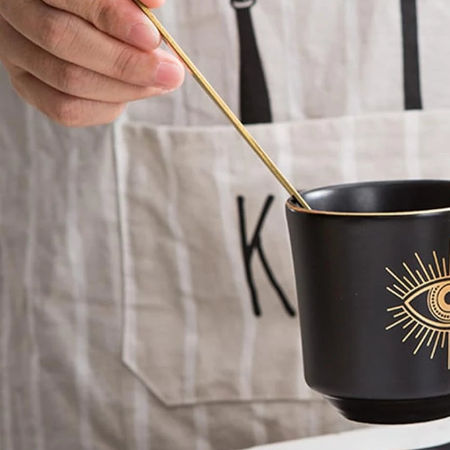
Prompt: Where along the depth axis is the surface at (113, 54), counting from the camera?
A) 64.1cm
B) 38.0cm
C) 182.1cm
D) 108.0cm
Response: A

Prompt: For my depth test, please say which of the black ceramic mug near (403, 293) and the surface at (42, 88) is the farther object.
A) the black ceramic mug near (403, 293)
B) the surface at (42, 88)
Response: B

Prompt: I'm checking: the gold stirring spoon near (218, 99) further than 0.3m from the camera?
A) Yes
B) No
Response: A

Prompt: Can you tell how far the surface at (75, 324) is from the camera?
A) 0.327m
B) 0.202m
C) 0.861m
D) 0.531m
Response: C

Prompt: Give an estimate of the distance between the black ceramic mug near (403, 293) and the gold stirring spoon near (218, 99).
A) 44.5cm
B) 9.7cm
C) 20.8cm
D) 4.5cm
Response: B

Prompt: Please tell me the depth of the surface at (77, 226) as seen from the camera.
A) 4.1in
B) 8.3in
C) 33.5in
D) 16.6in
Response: C

